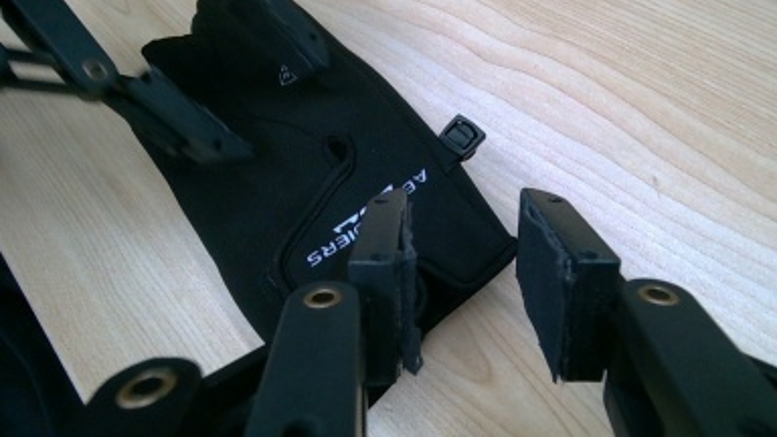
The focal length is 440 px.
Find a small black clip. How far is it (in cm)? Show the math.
Pixel: (462, 136)
Edges: (447, 125), (475, 148)
Apparent size = sqrt((475 - 447)^2 + (148 - 125)^2) = 36 px
Real size: about 1.4 cm
Depth = focal length * real size / apparent size = 440 * 1.4 / 36 = 17.1 cm
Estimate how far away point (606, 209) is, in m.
0.178
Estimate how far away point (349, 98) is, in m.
0.174
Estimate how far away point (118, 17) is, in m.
0.269
